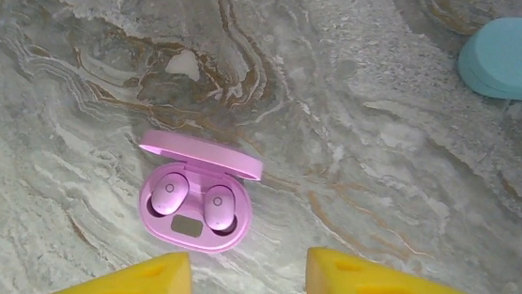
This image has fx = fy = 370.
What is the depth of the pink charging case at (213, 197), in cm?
19.0
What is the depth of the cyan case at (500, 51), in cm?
19.7
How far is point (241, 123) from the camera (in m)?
0.21
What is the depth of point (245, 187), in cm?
20.5
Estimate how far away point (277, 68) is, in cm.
22.0
